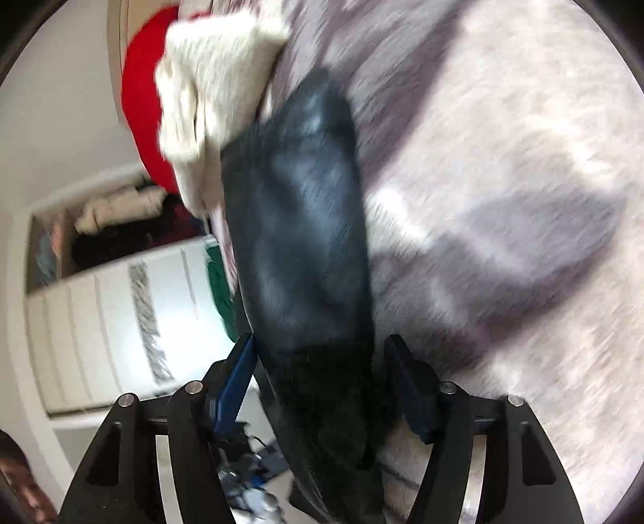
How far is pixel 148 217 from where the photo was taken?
5.145 ft

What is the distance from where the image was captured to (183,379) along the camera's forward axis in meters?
1.39

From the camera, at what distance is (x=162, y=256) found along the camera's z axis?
1.53 m

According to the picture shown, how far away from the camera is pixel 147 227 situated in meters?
1.55

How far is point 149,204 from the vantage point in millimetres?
1527

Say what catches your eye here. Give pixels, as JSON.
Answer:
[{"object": "white cupboard", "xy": [101, 323]}, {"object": "green cloth", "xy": [219, 290]}, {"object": "folded cream fleece", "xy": [209, 101]}]
